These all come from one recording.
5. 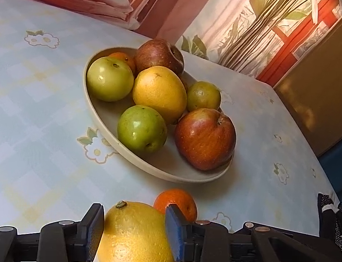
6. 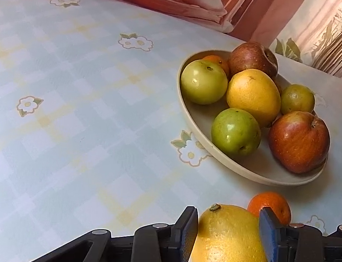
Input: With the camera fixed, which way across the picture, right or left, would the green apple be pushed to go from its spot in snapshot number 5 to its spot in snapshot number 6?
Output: Right.
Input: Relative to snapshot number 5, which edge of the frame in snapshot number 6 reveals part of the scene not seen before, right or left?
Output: Left.
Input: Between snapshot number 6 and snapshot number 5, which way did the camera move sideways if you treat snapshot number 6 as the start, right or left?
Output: Right.
